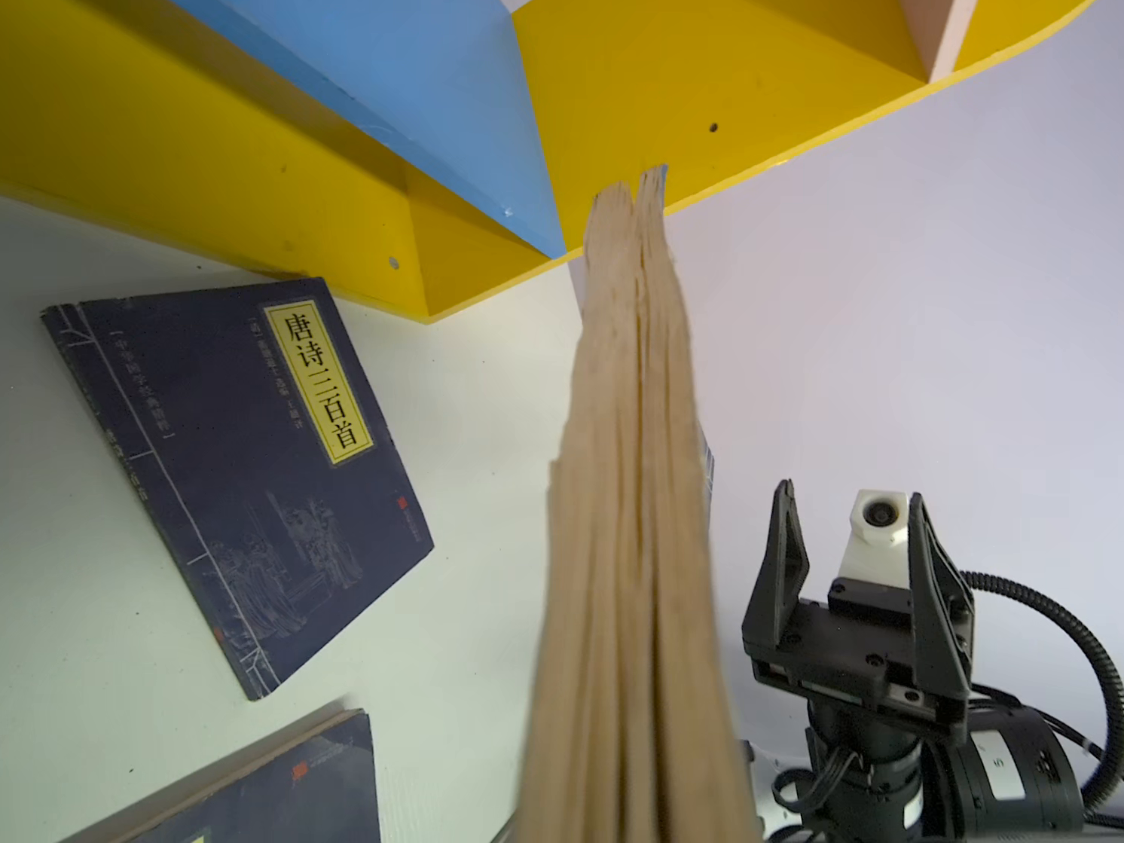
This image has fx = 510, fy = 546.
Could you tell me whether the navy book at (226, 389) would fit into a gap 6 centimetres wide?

no

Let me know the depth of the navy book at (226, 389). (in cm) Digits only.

26.7

